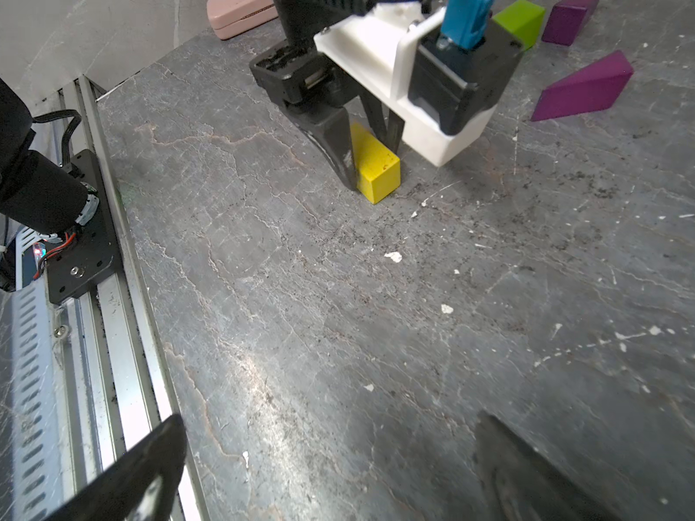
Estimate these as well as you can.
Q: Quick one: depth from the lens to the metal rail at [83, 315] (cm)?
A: Approximately 25.8 centimeters.
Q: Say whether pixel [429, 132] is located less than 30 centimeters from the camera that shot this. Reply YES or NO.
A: YES.
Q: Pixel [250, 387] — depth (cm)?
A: Approximately 20.4 centimeters.
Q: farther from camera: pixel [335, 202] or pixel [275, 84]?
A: Pixel [335, 202].
